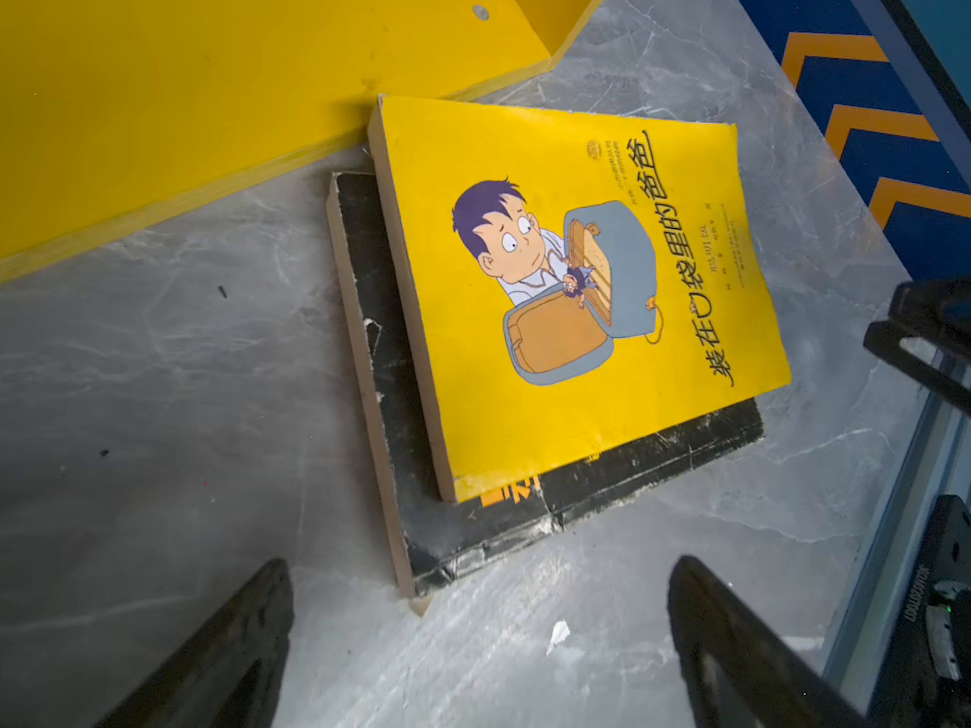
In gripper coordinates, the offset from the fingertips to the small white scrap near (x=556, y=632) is one inch to the right, four inches down and two inches forward.
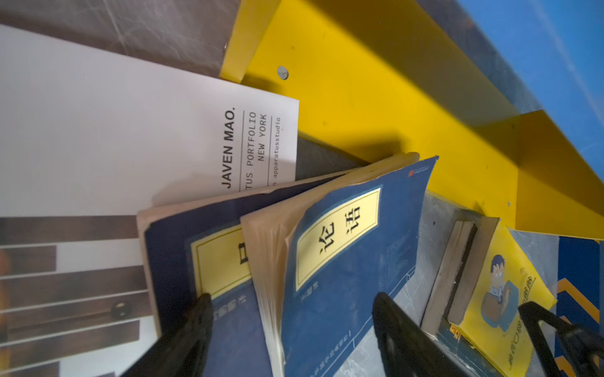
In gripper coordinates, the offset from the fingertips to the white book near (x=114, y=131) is three inches to the left, three inches up and two inches forward.
